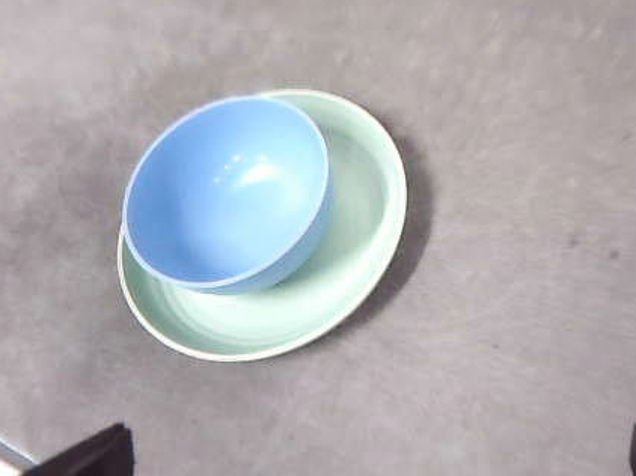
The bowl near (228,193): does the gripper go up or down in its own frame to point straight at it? down
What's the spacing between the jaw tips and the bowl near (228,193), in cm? around 37.8 cm
